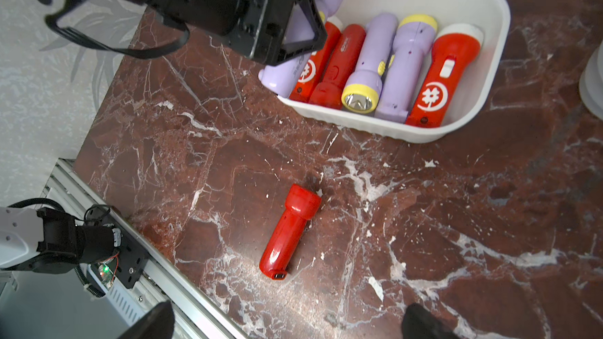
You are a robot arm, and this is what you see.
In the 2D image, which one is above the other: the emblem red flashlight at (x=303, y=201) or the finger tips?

the emblem red flashlight at (x=303, y=201)

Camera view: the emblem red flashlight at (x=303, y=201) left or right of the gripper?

right

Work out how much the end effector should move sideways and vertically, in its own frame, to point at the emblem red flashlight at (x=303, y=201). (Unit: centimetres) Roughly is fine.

right 2 and down 7

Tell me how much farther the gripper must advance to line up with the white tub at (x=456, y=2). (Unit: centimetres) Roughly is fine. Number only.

26

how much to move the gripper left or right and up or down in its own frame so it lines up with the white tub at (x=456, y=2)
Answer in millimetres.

right 192 and up 139

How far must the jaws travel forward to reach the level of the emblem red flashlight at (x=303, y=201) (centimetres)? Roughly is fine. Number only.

19

